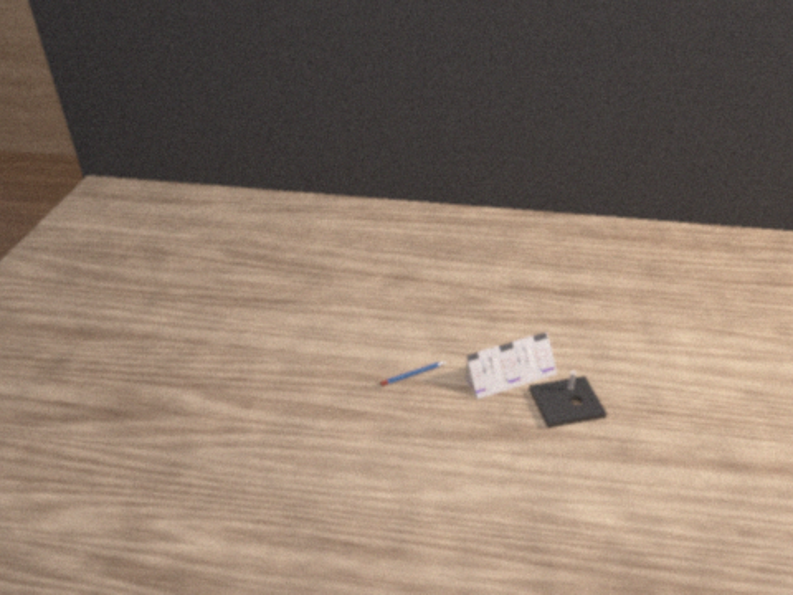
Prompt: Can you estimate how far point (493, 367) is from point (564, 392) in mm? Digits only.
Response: 109

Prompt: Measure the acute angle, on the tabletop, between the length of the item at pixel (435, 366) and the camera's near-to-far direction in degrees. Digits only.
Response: 65

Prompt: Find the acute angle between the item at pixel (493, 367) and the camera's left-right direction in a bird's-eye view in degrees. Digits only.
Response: 22

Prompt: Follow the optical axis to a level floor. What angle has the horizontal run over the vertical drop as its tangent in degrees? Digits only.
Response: 52

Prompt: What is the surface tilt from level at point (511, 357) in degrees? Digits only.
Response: 51

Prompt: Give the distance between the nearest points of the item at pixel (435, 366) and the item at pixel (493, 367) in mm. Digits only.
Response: 44

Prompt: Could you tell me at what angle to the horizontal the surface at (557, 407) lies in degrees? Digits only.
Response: 0

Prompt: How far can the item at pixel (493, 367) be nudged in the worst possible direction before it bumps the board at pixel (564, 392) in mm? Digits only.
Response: 13

